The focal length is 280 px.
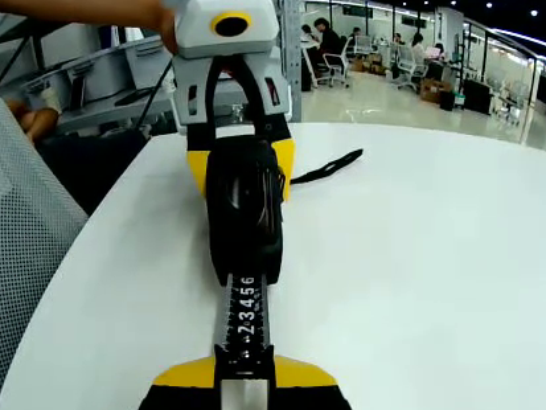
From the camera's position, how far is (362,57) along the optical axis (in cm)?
502.2

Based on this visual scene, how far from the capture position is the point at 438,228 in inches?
9.45

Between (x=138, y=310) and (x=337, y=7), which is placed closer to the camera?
(x=138, y=310)

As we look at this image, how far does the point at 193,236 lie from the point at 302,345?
135 millimetres

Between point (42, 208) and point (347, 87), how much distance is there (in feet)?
15.299

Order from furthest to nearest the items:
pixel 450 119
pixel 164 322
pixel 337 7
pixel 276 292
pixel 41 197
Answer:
1. pixel 337 7
2. pixel 450 119
3. pixel 41 197
4. pixel 276 292
5. pixel 164 322

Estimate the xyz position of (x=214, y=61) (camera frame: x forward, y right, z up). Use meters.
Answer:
(0.207, -0.045, 0.120)

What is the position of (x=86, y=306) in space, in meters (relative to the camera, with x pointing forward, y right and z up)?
(0.169, -0.142, -0.076)

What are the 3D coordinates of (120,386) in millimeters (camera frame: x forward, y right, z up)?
(122, -89, -108)

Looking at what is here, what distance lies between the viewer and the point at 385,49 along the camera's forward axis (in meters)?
4.649

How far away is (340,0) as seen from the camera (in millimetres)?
4722

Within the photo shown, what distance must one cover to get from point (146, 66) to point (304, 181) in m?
1.045

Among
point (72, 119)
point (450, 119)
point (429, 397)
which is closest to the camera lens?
point (429, 397)

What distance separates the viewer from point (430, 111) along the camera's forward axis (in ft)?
11.344

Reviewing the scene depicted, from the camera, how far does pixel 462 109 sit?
3.845 meters

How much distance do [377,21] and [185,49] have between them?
651.7 cm

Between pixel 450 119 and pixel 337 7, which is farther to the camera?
pixel 337 7

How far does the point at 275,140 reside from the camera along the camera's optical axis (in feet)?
0.725

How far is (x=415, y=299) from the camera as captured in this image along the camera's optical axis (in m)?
0.176

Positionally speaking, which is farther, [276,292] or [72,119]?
[72,119]

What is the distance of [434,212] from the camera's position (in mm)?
261

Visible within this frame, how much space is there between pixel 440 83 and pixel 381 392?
5015mm
